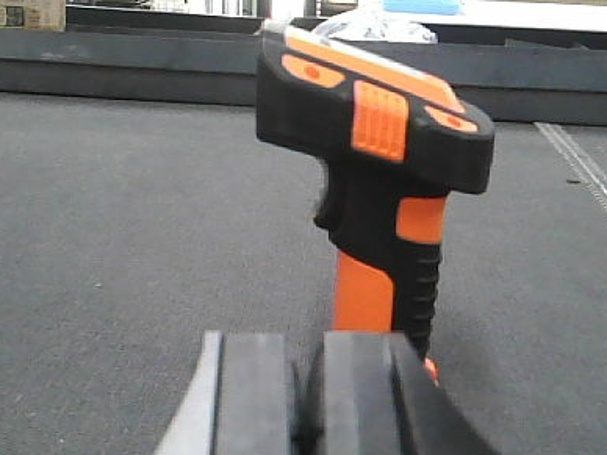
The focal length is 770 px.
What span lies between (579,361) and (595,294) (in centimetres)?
9.0

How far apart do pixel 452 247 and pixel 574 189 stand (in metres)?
0.19

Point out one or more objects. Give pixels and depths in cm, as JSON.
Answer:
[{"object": "scanner gun", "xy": [374, 143], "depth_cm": 28.1}]

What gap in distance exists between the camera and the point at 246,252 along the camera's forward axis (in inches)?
21.93

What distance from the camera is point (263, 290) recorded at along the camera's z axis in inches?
19.93

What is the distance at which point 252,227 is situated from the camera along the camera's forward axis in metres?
0.60

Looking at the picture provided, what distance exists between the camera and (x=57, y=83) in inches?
37.49

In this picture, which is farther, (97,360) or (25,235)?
(25,235)

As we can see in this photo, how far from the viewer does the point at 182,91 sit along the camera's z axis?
941 mm

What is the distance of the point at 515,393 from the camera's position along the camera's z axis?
16.15 inches

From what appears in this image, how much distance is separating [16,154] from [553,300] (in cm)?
51.1

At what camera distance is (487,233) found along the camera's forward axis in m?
0.60

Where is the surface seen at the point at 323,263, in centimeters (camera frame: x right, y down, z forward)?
(1.4, 2.5, 54.5)

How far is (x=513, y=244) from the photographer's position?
586mm

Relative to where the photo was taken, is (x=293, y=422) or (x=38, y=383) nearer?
(x=293, y=422)

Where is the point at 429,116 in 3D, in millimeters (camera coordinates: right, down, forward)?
(46, -41, 282)

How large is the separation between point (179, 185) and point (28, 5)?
1.786 feet

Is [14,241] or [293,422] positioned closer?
[293,422]
